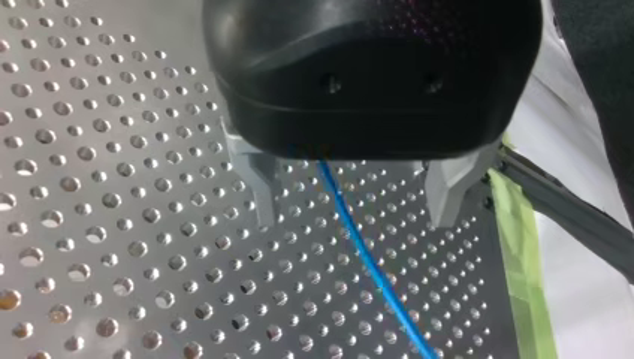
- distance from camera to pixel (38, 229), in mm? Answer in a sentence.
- The distance from the camera to pixel (38, 229) is 204mm.
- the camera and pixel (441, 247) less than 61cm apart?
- yes
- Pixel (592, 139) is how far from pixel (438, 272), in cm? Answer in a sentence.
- The actual distance between pixel (438, 272) and pixel (592, 139) is close to 49cm.
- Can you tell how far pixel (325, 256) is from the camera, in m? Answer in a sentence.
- From the lens, pixel (325, 256) is about 0.29m away.
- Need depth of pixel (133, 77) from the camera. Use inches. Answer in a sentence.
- Measured from the camera, pixel (133, 77) is 11in away.
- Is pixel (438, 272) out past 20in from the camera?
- no
